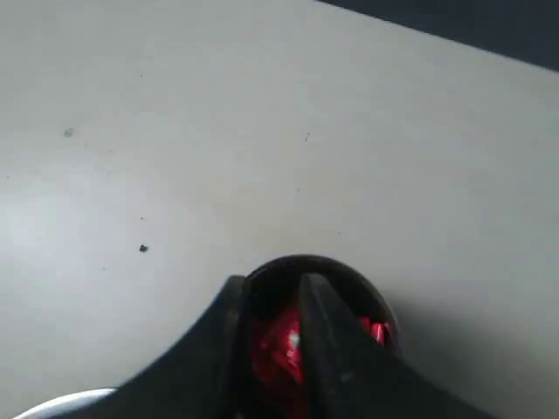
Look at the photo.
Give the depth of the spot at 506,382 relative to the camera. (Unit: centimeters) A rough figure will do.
20 cm.

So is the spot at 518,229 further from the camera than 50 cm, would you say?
No.

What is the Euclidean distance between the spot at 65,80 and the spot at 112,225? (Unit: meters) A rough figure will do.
0.13 m.

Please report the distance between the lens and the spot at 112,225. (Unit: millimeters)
273 mm.

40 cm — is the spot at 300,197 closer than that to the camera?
Yes.

